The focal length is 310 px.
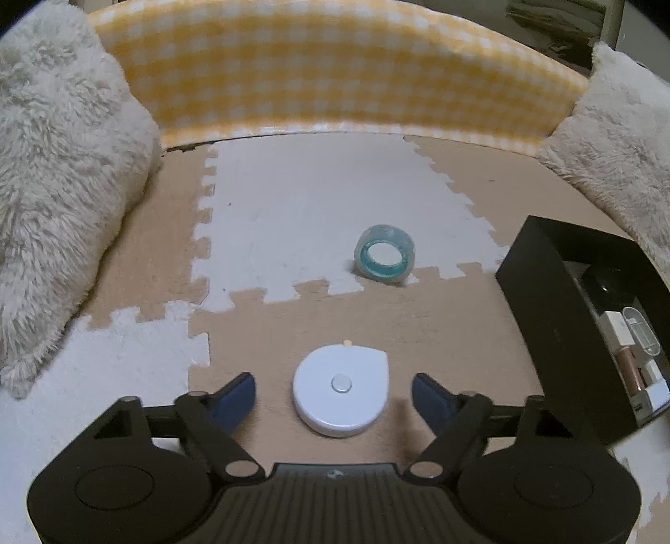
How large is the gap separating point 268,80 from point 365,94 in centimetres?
13.8

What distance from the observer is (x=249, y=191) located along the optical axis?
0.976 feet

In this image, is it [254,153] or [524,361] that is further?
[254,153]

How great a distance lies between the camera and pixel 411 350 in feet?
0.66

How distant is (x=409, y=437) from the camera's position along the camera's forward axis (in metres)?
0.16

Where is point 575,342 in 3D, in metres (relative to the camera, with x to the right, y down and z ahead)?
(0.155, 0.025, 0.156)

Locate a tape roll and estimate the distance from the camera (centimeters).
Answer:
(385, 255), 25.3 centimeters

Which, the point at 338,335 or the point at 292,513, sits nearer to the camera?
the point at 292,513

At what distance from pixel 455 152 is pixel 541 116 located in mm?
239

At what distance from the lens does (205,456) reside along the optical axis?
65 millimetres

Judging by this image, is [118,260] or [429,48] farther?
[429,48]

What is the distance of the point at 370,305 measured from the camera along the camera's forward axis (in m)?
0.22

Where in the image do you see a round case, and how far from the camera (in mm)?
(341, 391), 161 mm

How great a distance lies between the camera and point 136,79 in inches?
10.03

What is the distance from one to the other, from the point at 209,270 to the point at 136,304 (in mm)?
63

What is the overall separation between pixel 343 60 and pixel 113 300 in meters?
0.38

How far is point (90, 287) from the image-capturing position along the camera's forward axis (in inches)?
7.59

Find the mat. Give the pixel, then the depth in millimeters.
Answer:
(293, 201), 290 millimeters

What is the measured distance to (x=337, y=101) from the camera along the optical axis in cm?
37.5

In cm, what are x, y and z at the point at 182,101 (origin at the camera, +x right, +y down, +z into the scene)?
(-20.1, -27.1, 31.4)
